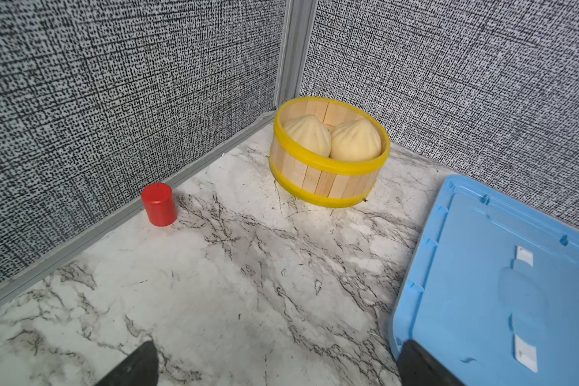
Input: To put the blue lid on the opposite side of the red cup in the camera's view, should it be moved right or left?
Output: Left.
Input: If the arm carries something sideways from the blue lid to the red cup, which direction does it move across the picture, left or right?
Output: Left.
Input: Counting pixel rows from the top of the image, which of the blue lid or the red cup has the higher row index?
Output: The blue lid.
